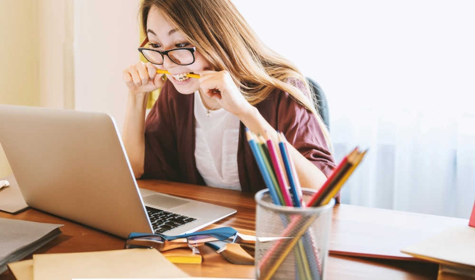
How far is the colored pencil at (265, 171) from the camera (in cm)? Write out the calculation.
Edge pixels: (248, 128), (280, 205)
True span across the view ≈ 8.6 cm
Apparent span = √((280 - 248)² + (205 - 128)²) = 83 px
Focal length ≈ 360 px
Distance = focal length × true span / apparent span = 360 × 8.6 / 83 = 37.3 cm
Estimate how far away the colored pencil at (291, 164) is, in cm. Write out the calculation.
Edge pixels: (281, 132), (301, 206)
True span across the view ≈ 8.5 cm
Apparent span = √((301 - 281)² + (206 - 132)²) = 77 px
Distance = focal length × true span / apparent span = 360 × 8.5 / 77 = 39.7 cm
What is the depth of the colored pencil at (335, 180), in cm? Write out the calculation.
Edge pixels: (357, 147), (310, 207)
True span across the view ≈ 7.2 cm
Apparent span = √((357 - 310)² + (207 - 147)²) = 76 px
Distance = focal length × true span / apparent span = 360 × 7.2 / 76 = 34.1 cm
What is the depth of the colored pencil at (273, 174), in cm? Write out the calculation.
Edge pixels: (258, 133), (283, 205)
True span across the view ≈ 8.0 cm
Apparent span = √((283 - 258)² + (205 - 133)²) = 76 px
Distance = focal length × true span / apparent span = 360 × 8.0 / 76 = 37.9 cm
